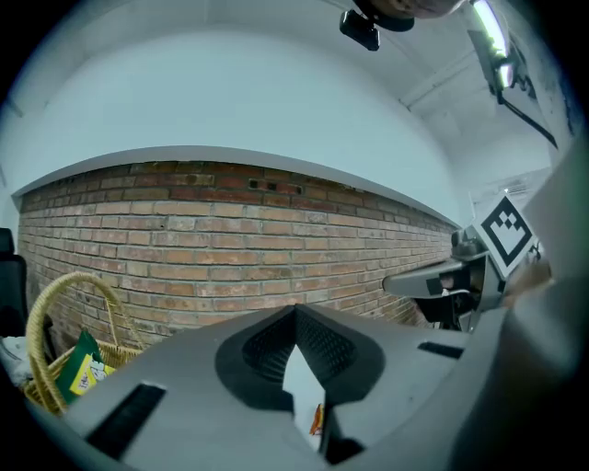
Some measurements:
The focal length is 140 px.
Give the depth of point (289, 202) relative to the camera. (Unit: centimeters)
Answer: 57.6 centimeters
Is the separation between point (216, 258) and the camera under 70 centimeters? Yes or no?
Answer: yes
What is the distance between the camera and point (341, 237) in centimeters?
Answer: 65.4 centimeters
